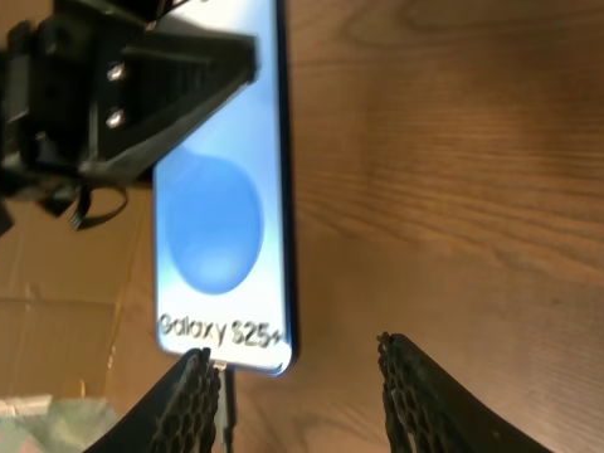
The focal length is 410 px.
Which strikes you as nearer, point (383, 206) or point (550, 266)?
point (550, 266)

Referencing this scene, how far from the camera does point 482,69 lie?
1.194 feet

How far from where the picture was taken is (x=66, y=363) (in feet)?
2.741

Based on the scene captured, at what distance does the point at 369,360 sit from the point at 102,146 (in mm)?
317

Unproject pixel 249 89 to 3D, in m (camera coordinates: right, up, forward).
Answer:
(-0.020, 0.051, 0.152)

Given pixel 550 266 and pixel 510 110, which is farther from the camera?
pixel 510 110

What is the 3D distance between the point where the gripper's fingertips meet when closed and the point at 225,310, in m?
0.066

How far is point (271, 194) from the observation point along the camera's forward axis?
145 millimetres

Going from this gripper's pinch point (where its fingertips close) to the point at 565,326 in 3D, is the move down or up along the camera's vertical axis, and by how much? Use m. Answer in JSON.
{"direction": "down", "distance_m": 0.034}

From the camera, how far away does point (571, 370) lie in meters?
0.280

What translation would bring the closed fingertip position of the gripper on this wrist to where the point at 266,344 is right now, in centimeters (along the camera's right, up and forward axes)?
(-0.8, -0.8, 5.1)

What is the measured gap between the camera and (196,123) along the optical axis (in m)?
0.163

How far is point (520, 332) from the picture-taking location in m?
0.306

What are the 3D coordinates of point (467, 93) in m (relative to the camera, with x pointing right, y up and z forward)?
(0.148, 0.119, 0.371)

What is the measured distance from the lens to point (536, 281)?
1.000ft

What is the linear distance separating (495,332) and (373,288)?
120 mm

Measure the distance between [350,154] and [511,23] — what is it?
7.44 inches

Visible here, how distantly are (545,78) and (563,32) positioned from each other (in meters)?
0.037

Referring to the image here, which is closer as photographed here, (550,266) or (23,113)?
(23,113)

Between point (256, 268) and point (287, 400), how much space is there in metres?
0.368

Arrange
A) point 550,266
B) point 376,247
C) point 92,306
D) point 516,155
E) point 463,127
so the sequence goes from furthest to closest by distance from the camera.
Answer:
1. point 92,306
2. point 376,247
3. point 463,127
4. point 516,155
5. point 550,266

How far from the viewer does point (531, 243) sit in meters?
0.311

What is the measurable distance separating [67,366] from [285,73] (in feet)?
3.011

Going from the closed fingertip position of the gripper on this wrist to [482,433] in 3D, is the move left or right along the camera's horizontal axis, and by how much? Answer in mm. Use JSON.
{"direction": "right", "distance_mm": 31}

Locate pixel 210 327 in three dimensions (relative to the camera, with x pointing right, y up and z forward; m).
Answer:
(-0.036, -0.040, 0.160)

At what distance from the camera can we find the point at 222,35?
0.519ft

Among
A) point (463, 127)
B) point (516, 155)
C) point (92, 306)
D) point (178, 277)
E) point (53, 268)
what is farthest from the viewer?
point (92, 306)
